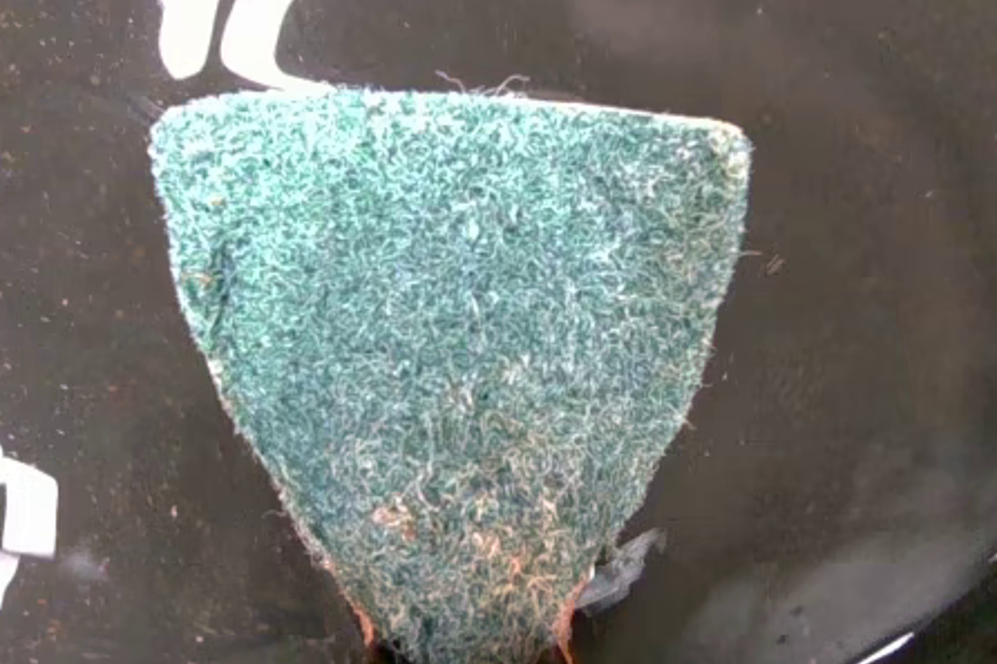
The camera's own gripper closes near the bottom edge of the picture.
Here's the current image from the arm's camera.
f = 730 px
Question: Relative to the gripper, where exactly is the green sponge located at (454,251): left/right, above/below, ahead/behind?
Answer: left 0.0 centimetres / up 5.3 centimetres / forward 0.0 centimetres

